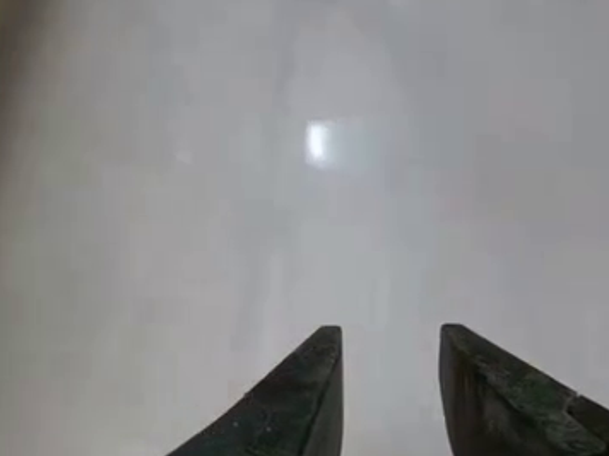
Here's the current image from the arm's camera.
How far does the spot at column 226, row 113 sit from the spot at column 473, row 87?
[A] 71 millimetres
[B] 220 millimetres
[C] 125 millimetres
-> C
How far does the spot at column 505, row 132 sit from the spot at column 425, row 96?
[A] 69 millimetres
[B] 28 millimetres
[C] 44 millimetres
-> C
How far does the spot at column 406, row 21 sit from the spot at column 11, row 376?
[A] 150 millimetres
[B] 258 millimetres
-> B
